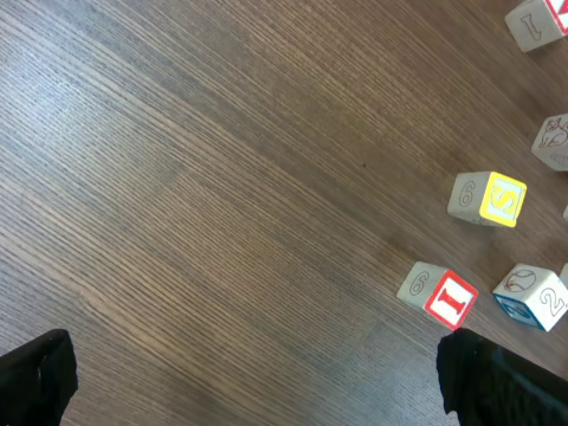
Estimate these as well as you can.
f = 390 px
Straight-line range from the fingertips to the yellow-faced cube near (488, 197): 21 centimetres.
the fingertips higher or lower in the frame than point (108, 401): Higher.
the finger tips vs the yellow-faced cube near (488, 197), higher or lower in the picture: Lower.
